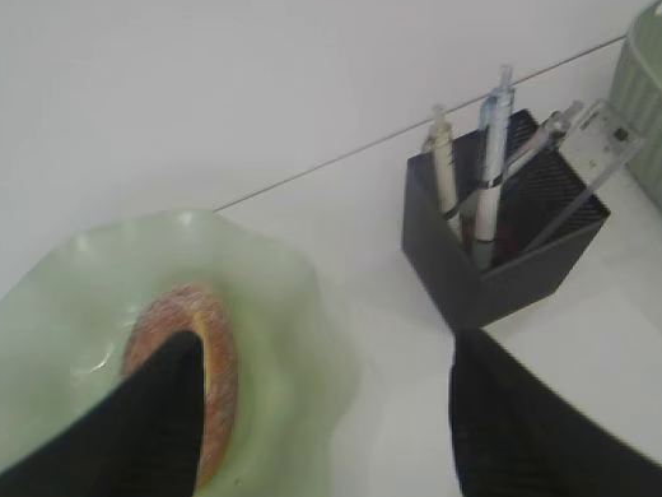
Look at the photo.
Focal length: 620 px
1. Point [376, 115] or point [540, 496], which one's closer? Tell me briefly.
Pretty sure it's point [540, 496].
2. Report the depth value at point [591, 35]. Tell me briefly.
I'd estimate 48.2 cm.
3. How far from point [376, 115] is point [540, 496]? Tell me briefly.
Roughly 40.4 cm.
